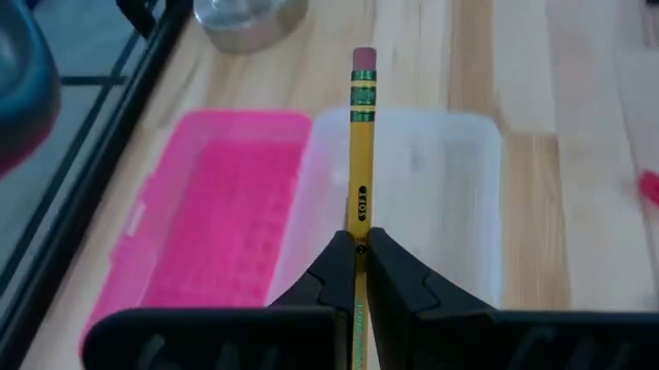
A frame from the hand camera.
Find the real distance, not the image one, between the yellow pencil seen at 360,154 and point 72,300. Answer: Close to 0.321 m.
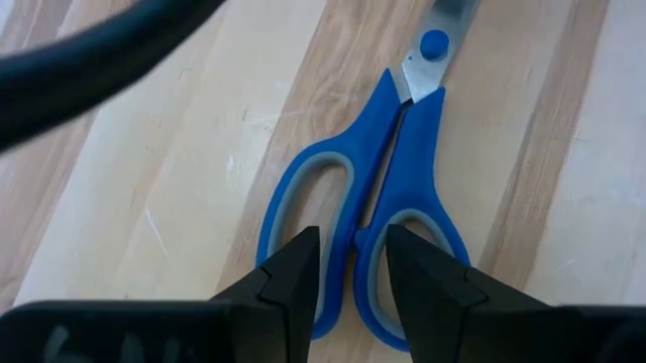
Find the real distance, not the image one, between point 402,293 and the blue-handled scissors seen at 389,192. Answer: Close to 0.038 m.
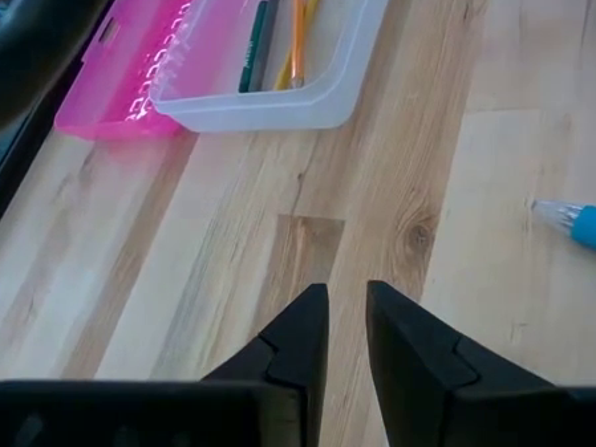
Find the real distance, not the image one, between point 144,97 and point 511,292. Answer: Close to 0.316 m.
